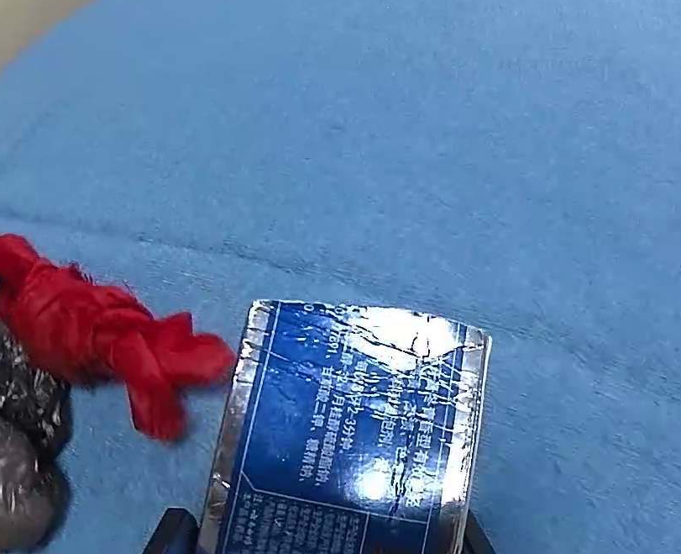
<question>which of the surface at column 24, row 197 and the surface at column 117, row 36 does the camera see from farther away</question>
<answer>surface at column 117, row 36</answer>
<question>Estimate the distance from the camera to the surface at column 554, row 329. In metres, please.</question>
<answer>0.150</answer>
<question>Can you see whether the surface at column 207, row 232 or the surface at column 218, row 44 is farther from the camera?</question>
<answer>surface at column 218, row 44</answer>
<question>How far off is the surface at column 20, row 298 from whoever took this picture, in metres?</question>
<answer>0.166</answer>
<question>How much distance separates the camera from the surface at column 45, row 491, in metres?</question>
<answer>0.153</answer>
